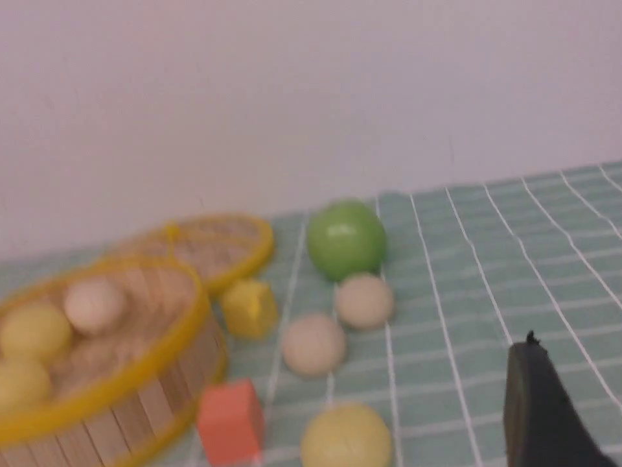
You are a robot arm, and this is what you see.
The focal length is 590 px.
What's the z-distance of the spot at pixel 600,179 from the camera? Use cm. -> about 67.2 cm
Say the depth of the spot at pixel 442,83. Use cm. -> about 71.5 cm
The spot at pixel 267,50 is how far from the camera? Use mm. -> about 723 mm
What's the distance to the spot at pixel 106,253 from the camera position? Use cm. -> about 75.8 cm
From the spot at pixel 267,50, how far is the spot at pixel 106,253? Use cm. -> about 32.0 cm
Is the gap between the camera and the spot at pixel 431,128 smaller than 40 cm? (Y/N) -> N
